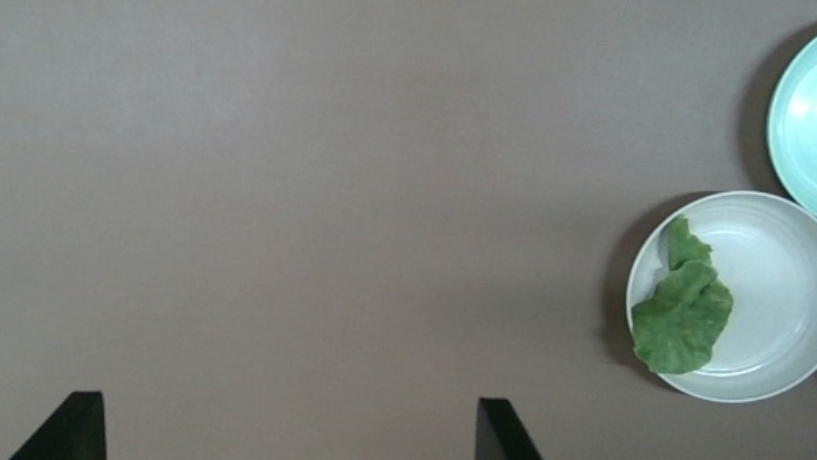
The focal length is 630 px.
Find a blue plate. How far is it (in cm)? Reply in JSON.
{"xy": [809, 101], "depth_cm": 56.5}
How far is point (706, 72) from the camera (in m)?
0.58
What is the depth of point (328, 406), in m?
0.62
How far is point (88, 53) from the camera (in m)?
0.60
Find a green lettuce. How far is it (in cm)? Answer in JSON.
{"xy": [679, 322], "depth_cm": 57.6}
